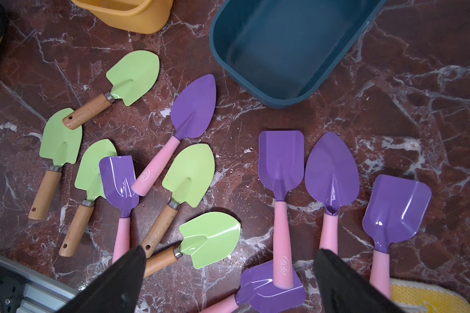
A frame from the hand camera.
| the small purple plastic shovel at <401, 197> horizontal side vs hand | right |
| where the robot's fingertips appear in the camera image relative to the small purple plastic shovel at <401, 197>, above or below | below |
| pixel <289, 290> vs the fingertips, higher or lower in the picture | lower |
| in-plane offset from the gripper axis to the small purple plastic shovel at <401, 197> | right by 234 mm, down by 72 mm |
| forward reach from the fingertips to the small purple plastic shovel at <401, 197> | 134 mm |
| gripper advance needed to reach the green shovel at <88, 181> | 210 mm |
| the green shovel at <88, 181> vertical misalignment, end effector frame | down by 104 mm |
